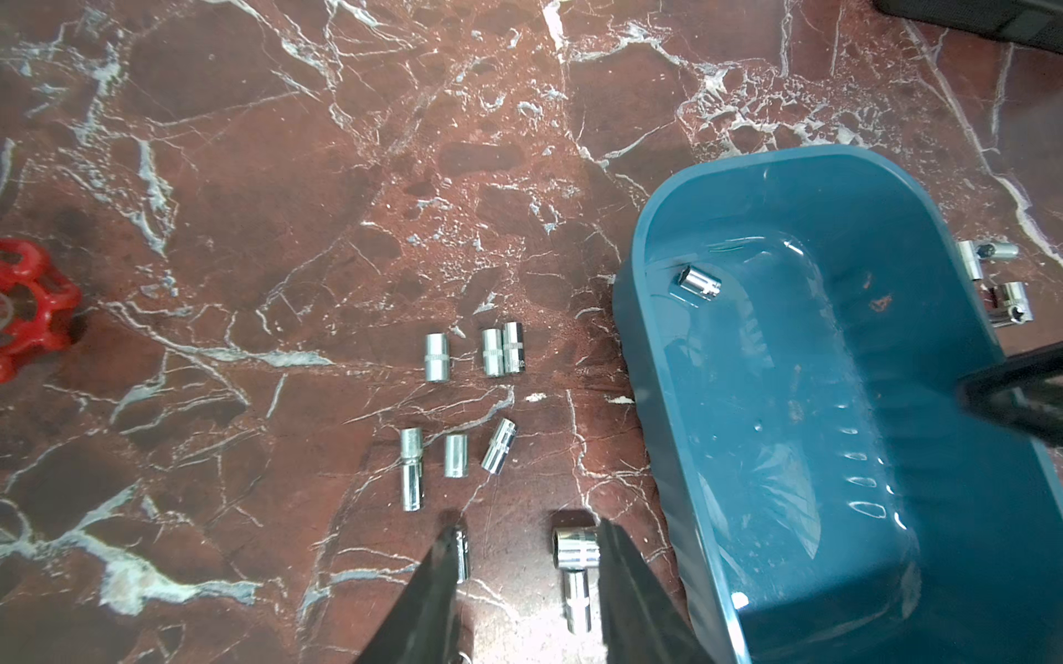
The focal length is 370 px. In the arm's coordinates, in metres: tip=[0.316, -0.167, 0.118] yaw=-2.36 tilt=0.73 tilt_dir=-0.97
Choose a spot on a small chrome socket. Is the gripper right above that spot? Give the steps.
Small chrome socket: at (504, 434)
Where the gripper would land: (500, 483)
Gap right in the picture ~ 0.001 m
Gap up in the picture ~ 0.023 m
Picture right, in the arm's axes = (cos(yaw), sin(yaw)) = (cos(-2.36), sin(-2.36)) = (-0.710, -0.704)
Picture up, in the arm's axes = (-sin(yaw), cos(yaw)) = (0.704, -0.710)
Move = gap right * picture right + gap up * picture up = 0.001 * (-0.710, -0.704) + 0.023 * (0.704, -0.710) = (0.015, -0.017) m
Goal = tip + move = (0.316, -0.167) + (0.015, -0.017) = (0.331, -0.184) m
Distance to move = sqrt(0.015**2 + (-0.017)**2) = 0.023 m
Lined up (within 0.02 m)? 0.023 >= 0.02, so no
